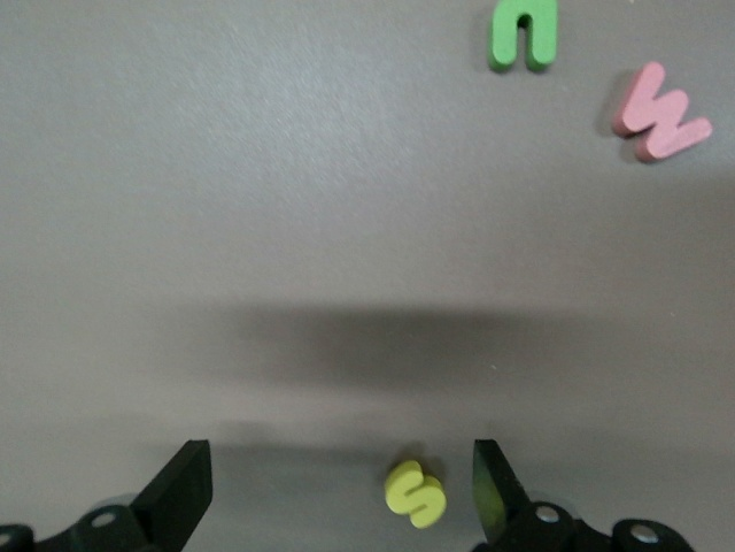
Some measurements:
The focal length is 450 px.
If I'm looking through this camera, how far away is the surface at (673, 117)? Measure in mm. Number only.
Answer: 164
I want to know how far the surface at (44, 386) is from the camera. Measure in mm. Number only.
Answer: 175
How far is the dark green arch @ (541, 32) from where the picture was taken? Measure in mm. Number only.
Answer: 159
Please compute the straight-line distance between the dark green arch @ (541, 32) and the surface at (673, 117). Measure in mm. Number only.
Answer: 59
